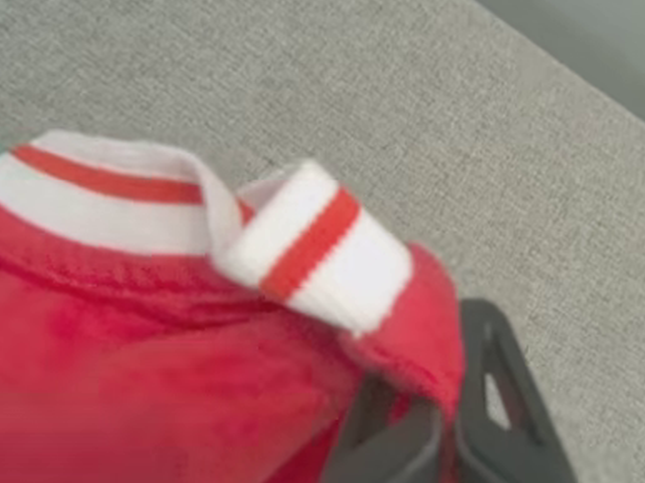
As far as I can tell, the point at [82, 62] is 247 mm from the camera.
The camera is separated from the point at [315, 104] by 263 mm.
Taking depth into account, the point at [614, 189] and the point at [82, 62] are 182 mm apart.
